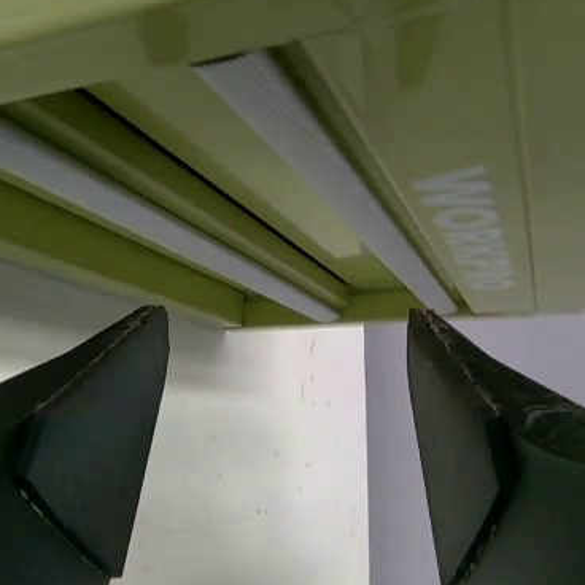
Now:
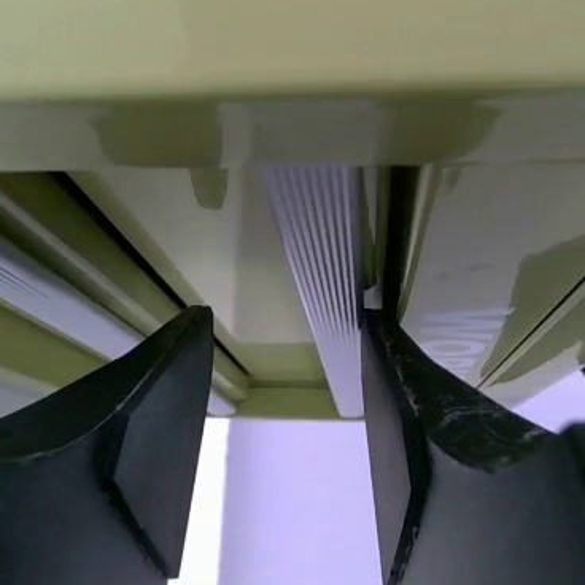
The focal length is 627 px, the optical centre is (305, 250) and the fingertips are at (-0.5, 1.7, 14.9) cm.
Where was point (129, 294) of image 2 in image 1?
[198, 206]
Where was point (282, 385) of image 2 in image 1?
[377, 291]
